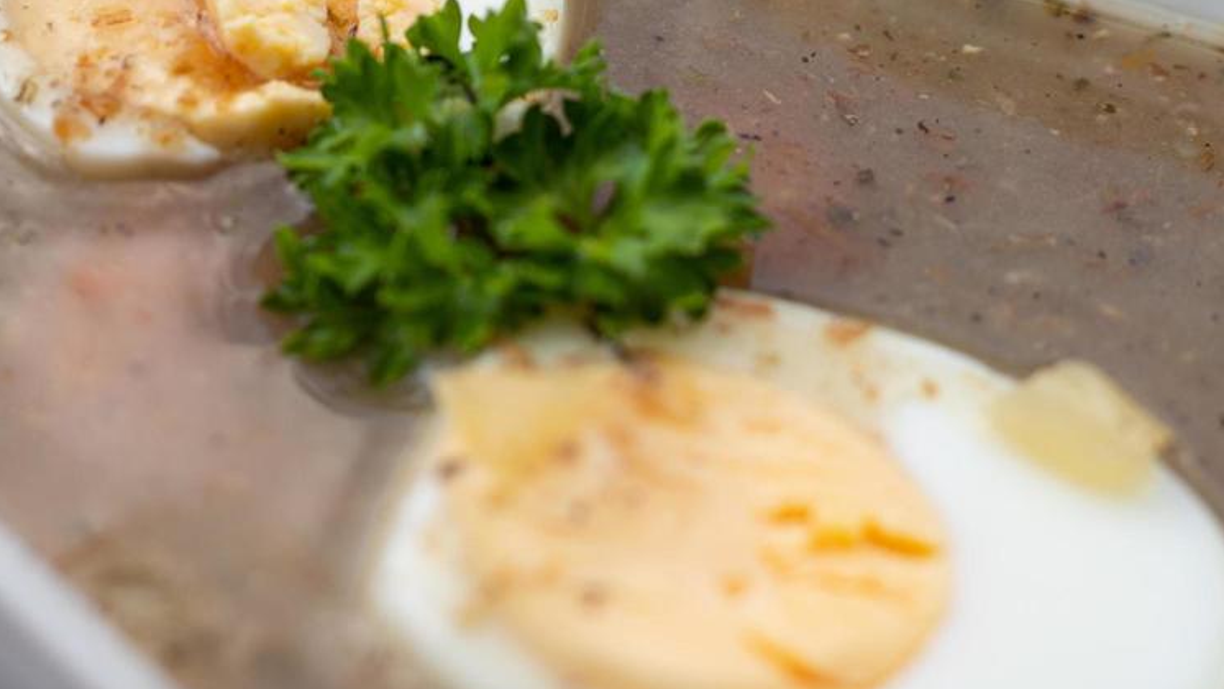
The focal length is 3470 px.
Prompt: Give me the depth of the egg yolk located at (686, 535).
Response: 217 millimeters

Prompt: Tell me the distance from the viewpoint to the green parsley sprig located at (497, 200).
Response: 236 millimeters

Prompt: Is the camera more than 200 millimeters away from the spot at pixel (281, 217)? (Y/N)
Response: Y

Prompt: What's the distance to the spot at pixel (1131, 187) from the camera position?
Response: 257 millimeters

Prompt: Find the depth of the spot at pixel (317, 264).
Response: 235 millimeters

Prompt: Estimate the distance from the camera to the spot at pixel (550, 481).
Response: 220 millimeters

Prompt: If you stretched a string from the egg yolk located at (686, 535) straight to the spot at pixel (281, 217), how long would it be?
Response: 45 millimeters

